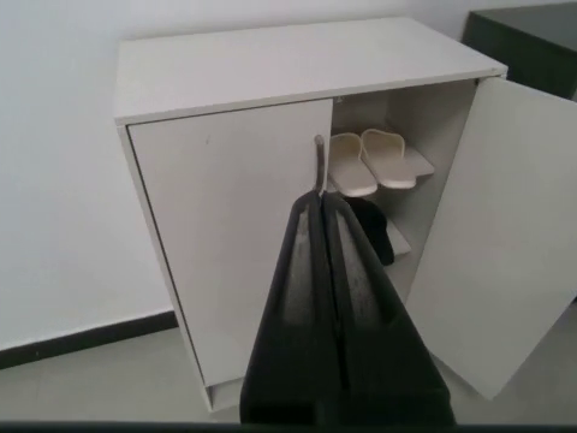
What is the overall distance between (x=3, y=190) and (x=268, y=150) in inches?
22.21

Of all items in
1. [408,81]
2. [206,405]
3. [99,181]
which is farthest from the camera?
[206,405]

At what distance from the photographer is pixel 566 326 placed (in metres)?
1.226

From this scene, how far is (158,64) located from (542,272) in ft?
2.146

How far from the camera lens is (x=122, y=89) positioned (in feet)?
1.538

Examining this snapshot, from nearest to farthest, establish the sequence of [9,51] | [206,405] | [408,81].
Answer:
[408,81], [9,51], [206,405]

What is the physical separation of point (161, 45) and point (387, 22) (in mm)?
402

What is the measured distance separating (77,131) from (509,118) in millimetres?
712

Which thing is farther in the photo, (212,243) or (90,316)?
(90,316)

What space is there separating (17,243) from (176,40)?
549mm

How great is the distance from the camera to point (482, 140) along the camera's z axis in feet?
1.993

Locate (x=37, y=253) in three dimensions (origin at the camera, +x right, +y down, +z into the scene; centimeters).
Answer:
(-54.5, 8.0, 84.8)

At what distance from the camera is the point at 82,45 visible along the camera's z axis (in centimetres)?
62.9

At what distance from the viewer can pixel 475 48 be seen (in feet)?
2.585

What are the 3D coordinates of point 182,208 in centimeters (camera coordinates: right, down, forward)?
(-14.0, -1.0, 51.8)

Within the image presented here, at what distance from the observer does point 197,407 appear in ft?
3.227

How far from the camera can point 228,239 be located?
0.587m

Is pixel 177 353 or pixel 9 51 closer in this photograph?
pixel 9 51

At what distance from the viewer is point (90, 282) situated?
943mm

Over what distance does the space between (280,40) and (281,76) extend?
15.1 centimetres

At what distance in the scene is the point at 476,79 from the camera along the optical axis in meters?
0.589

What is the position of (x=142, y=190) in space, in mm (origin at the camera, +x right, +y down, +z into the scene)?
(-176, -31, 474)
